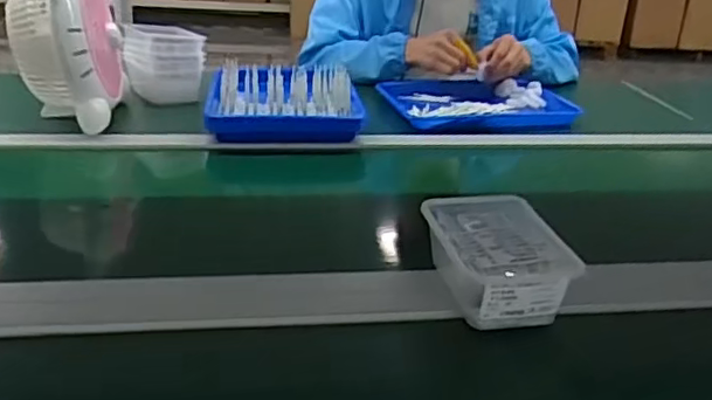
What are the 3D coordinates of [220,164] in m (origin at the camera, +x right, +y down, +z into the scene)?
(-0.224, -0.059, 1.162)

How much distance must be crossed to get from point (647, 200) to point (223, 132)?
0.95 m

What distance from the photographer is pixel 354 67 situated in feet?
4.74

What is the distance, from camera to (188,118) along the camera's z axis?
4.329ft

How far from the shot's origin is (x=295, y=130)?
1113 mm

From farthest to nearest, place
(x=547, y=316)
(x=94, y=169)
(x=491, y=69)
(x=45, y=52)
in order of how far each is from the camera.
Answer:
(x=491, y=69), (x=94, y=169), (x=45, y=52), (x=547, y=316)

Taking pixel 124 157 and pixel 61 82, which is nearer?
pixel 61 82

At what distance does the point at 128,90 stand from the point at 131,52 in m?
0.07

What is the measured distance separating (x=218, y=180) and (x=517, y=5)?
0.84 m

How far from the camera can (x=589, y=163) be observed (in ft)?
5.22

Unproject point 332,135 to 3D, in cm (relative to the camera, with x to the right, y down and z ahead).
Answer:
(-3.7, -10.4, 111.7)

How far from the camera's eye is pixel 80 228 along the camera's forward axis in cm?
111.4

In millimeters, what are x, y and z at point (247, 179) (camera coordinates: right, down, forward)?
(-183, -34, 1184)

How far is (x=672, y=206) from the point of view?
1.47 meters

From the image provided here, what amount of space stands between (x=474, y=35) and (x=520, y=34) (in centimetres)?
11.1

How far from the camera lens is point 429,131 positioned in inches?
47.87

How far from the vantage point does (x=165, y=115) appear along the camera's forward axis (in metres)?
1.30

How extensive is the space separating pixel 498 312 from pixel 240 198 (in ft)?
2.19

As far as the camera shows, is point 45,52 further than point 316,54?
No

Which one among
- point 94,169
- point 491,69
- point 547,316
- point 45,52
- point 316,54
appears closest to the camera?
point 547,316

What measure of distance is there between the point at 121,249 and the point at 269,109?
1.355ft

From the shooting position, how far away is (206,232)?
4.216ft

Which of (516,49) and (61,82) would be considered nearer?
(61,82)
